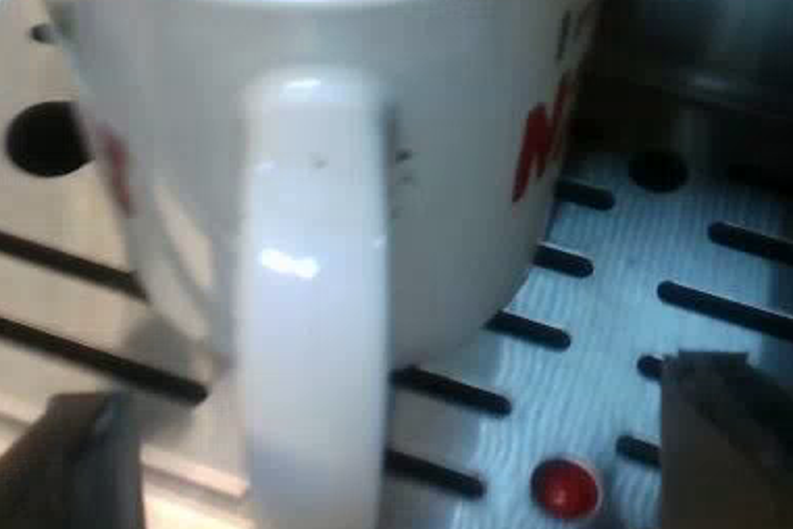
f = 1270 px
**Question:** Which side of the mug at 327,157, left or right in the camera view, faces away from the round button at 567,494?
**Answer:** left

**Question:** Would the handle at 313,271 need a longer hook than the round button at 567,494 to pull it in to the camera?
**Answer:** no

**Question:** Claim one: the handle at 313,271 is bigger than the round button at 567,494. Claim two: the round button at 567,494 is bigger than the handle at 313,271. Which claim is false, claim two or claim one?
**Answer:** claim two

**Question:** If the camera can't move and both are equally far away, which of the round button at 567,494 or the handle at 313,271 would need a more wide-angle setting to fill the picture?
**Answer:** the handle

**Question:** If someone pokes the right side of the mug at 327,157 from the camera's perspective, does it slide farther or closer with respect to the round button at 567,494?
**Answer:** farther

